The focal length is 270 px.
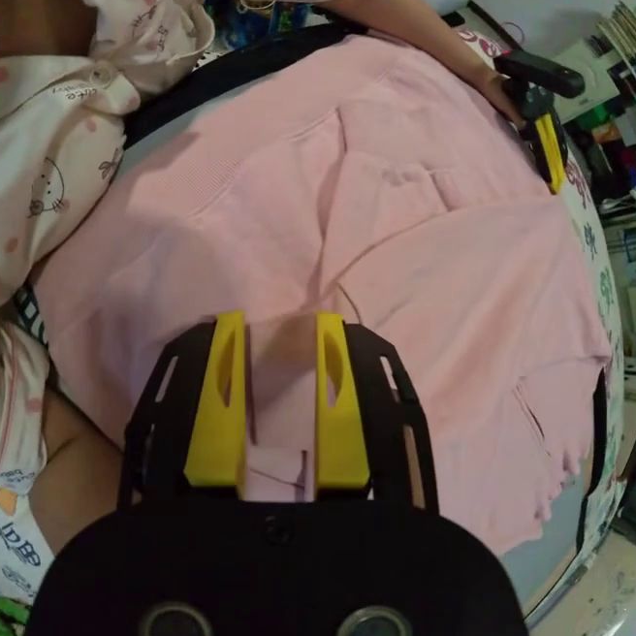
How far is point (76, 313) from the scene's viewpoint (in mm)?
191

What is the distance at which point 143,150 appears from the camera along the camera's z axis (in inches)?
8.26

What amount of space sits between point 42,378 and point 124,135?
261 mm

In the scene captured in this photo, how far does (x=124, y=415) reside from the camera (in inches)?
8.00

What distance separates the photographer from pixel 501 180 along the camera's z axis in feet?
1.06

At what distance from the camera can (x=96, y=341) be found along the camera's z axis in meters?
0.20

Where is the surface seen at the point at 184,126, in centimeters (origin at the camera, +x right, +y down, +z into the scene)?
(-13.3, -20.2, 22.0)

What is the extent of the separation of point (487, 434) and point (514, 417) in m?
0.07

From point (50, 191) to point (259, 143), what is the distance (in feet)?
0.65

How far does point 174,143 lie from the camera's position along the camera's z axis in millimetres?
216

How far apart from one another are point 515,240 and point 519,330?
0.385 ft

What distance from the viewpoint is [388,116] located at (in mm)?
270

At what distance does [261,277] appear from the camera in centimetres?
22.9

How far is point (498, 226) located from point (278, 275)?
289mm

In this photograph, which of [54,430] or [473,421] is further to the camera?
[473,421]

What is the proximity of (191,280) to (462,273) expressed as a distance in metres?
0.27

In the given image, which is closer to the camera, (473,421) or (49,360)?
(49,360)

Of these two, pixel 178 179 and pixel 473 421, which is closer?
pixel 178 179

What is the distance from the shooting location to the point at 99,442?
210 millimetres

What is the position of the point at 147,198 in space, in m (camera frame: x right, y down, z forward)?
(-0.156, -0.114, 0.207)

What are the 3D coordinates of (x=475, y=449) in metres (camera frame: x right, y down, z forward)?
(0.220, 0.176, 0.318)
